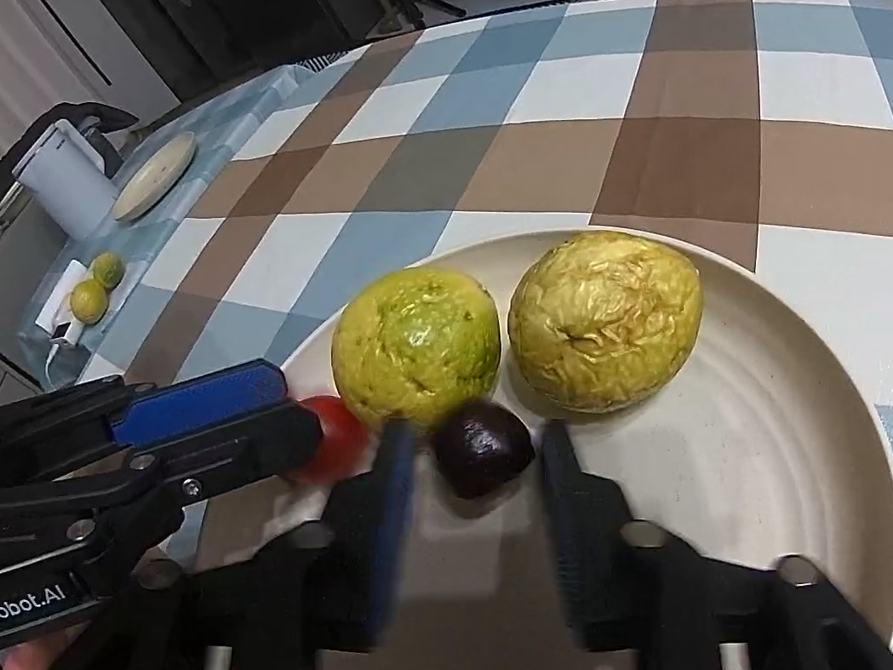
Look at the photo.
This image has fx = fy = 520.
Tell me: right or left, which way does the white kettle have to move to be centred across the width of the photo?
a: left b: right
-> b
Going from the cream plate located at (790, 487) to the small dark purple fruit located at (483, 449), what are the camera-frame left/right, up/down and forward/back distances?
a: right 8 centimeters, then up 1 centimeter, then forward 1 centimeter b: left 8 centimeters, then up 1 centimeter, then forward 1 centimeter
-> b
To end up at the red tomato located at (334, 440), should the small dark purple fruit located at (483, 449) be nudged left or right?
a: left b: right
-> a
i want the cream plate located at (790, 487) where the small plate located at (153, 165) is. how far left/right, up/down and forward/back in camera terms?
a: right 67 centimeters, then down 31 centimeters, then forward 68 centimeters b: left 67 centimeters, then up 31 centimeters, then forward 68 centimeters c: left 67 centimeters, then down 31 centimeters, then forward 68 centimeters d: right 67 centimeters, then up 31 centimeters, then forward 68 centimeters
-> b
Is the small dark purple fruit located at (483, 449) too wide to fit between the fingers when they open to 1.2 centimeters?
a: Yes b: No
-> a
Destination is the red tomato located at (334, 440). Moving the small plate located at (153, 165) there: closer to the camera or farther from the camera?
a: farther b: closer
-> b
